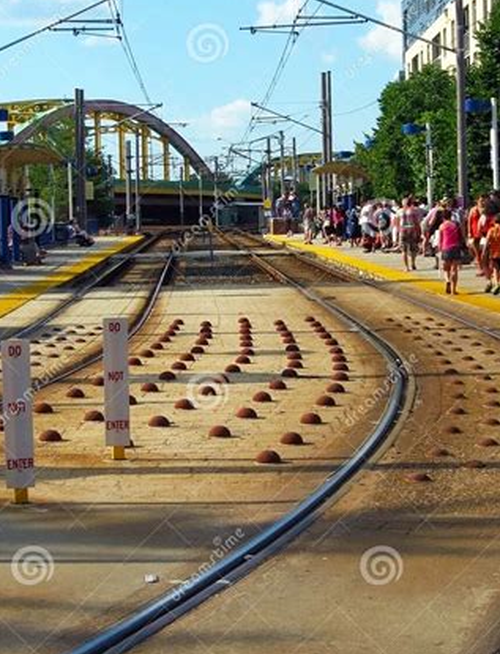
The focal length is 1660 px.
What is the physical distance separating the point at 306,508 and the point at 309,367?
26.6 feet

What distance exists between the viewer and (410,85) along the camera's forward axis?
7689 cm

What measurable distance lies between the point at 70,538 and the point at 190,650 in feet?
7.69

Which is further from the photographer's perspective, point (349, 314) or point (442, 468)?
point (349, 314)

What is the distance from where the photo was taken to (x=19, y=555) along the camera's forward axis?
8.78 meters

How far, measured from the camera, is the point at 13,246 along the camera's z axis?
155ft

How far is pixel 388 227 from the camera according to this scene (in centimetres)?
5136

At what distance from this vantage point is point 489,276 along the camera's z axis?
102 ft

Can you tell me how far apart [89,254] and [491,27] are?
1574 cm

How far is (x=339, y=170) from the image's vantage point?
65.5 m

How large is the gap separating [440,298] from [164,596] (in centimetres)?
2188

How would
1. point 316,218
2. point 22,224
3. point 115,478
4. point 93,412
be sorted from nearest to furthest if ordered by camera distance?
1. point 115,478
2. point 93,412
3. point 22,224
4. point 316,218

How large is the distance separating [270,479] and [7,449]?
1790mm

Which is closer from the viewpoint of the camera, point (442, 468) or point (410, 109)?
point (442, 468)

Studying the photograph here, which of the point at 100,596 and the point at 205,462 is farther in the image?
the point at 205,462

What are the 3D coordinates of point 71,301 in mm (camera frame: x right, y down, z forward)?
(-3346, -474, 31288)

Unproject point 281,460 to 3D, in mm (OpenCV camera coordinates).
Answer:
(220, 934, 11566)

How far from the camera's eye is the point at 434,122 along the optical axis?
209 ft

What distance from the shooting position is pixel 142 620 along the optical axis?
7.45 meters

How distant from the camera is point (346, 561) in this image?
28.0 feet

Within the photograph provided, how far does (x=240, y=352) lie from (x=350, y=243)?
1573 inches

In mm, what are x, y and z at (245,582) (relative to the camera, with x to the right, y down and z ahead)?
(-23, 1255, 8167)

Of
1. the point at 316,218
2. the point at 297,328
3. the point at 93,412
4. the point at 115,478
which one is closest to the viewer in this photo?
the point at 115,478
